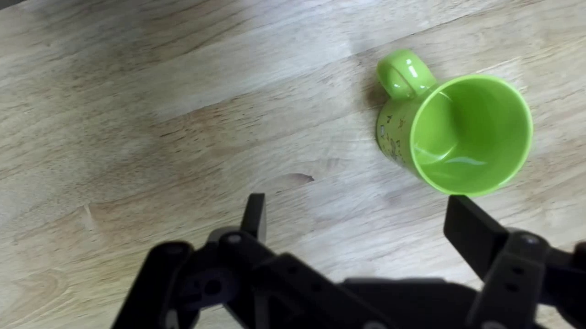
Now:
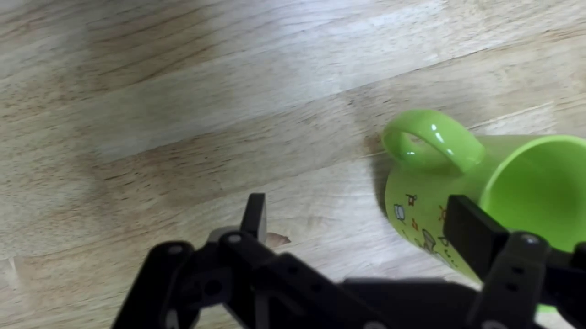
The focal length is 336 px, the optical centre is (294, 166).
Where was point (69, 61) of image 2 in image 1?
[126, 38]
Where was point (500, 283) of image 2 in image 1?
on the gripper
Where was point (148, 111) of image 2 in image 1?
[194, 78]
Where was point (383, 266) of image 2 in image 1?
[388, 196]
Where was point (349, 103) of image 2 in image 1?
[359, 64]
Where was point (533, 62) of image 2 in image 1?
[504, 25]
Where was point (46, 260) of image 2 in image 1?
[116, 205]
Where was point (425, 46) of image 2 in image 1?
[419, 15]
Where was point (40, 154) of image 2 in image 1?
[106, 117]
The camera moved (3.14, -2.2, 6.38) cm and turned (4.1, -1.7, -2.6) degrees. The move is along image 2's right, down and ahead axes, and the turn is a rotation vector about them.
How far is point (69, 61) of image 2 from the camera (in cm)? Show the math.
Same point in image 1: (126, 38)
Lens distortion: small
Corrected for the turn = (126, 38) rotated by (-4.1, 1.7, 2.6) degrees = (147, 59)
Shift in x = 147 - 69 = 78 px
Pixels from centre = 147 - 294 = -147 px
Depth = (focal length * move right - pixels from centre * move ahead) / shift = (336 * 3.14 - (-147) * 6.38) / 78 = (1055.04 - (-937.86)) / 78 = 1992.9 / 78 = 25.6 cm
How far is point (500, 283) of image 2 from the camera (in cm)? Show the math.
Same point in image 1: it moves with the camera, so can't triangulate
Estimated depth ≈ 8.7 cm
